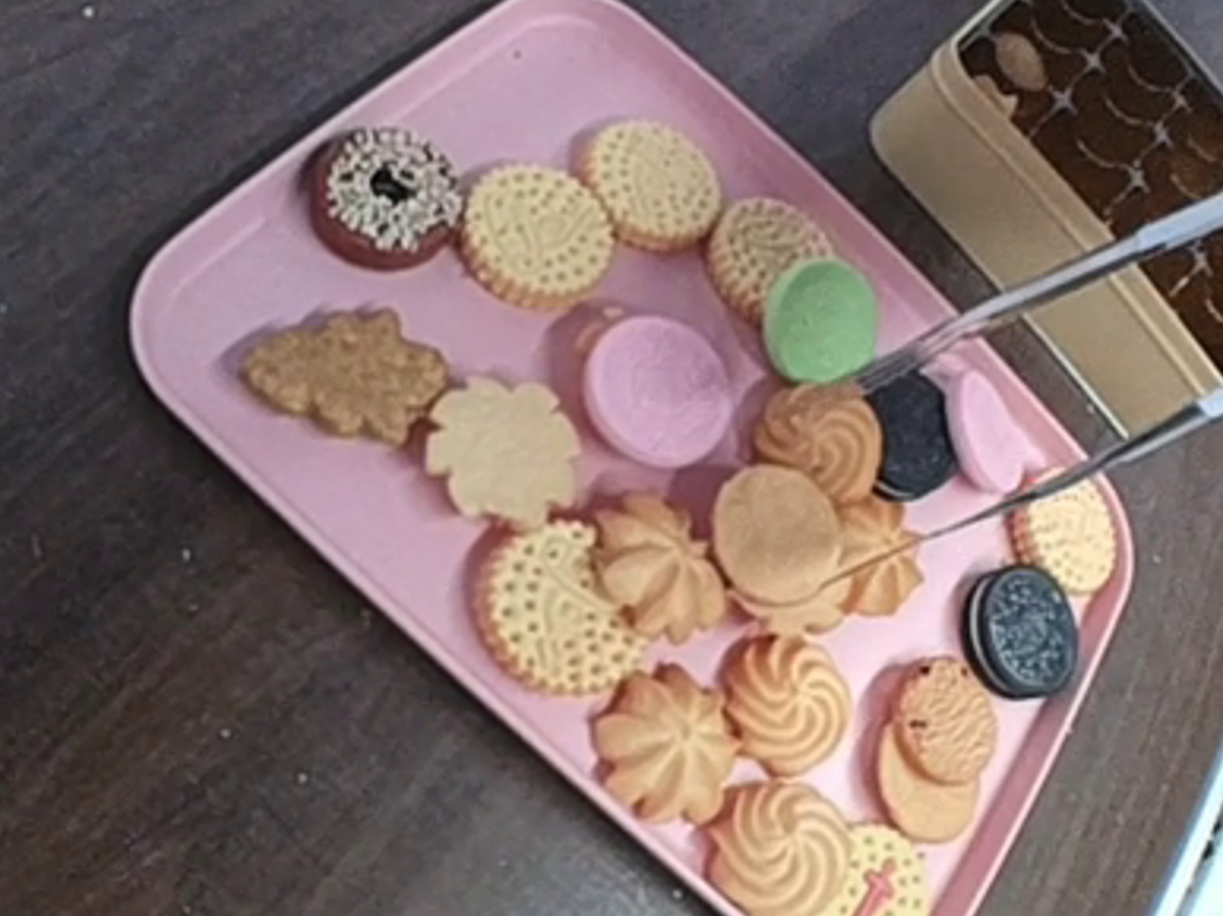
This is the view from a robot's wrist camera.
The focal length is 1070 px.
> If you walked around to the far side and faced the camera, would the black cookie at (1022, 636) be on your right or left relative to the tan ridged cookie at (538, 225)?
left
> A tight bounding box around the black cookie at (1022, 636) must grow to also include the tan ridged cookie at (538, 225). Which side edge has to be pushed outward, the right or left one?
left
